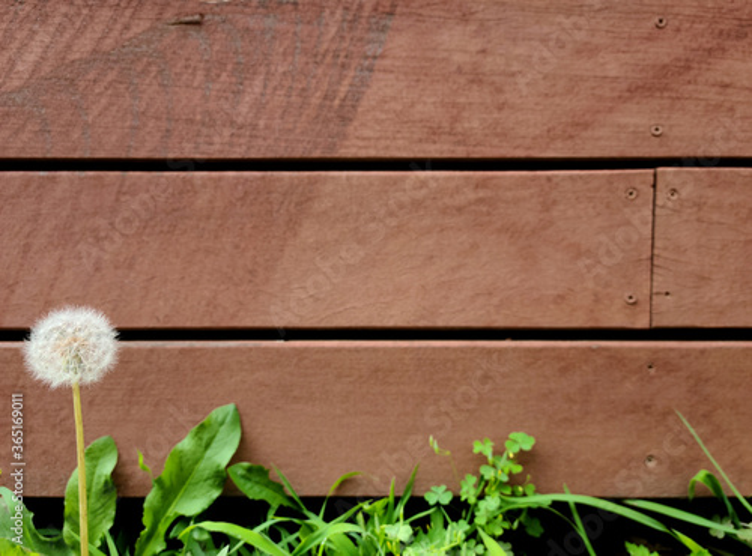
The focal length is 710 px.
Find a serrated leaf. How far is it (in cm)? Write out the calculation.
Position in the image: (259, 484)
Endpoints: (232, 466), (297, 507)
Apparent size = sqrt((297 - 232)^2 + (507 - 466)^2) = 77 px
Actual size ≈ 4.7 cm
Depth = focal length * actual size / apparent size = 710 * 4.7 / 77 = 43.3 cm
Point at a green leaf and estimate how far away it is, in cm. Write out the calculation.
Position in the image: (680, 516)
Endpoints: (624, 501), (736, 532)
Apparent size = sqrt((736 - 624)^2 + (532 - 501)^2) = 116 px
Actual size ≈ 7.0 cm
Depth = focal length * actual size / apparent size = 710 * 7.0 / 116 = 42.8 cm
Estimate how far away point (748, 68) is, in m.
0.432
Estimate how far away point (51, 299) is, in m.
0.438
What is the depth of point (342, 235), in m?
0.436
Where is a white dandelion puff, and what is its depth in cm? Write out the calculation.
Position in the image: (71, 347)
Endpoints: (26, 359), (116, 334)
Apparent size = sqrt((116 - 26)^2 + (359 - 334)^2) = 93 px
Actual size ≈ 4.8 cm
Depth = focal length * actual size / apparent size = 710 * 4.8 / 93 = 36.6 cm
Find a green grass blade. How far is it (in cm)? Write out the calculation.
Position in the image: (587, 502)
Endpoints: (506, 499), (670, 529)
Apparent size = sqrt((670 - 506)^2 + (529 - 499)^2) = 167 px
Actual size ≈ 10.0 cm
Depth = focal length * actual size / apparent size = 710 * 10.0 / 167 = 42.5 cm
